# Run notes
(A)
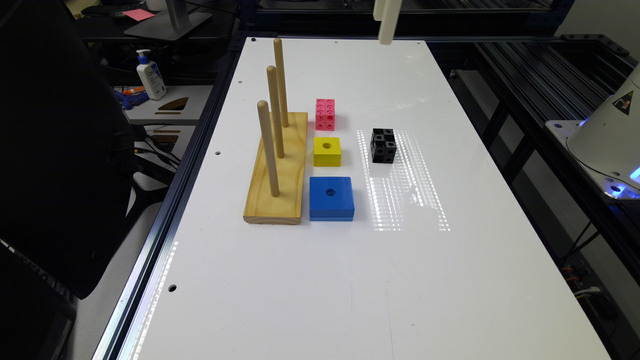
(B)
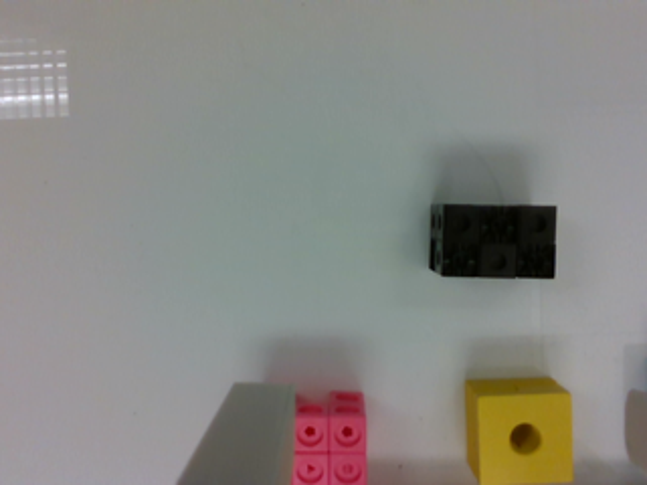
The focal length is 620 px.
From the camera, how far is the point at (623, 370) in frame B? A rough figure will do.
36cm
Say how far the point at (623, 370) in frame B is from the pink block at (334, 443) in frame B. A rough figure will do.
17cm
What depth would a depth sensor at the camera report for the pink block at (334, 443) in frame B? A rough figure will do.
32cm
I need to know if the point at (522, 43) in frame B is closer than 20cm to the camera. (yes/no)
no
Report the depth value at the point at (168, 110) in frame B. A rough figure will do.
35cm
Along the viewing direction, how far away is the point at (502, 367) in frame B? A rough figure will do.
36cm
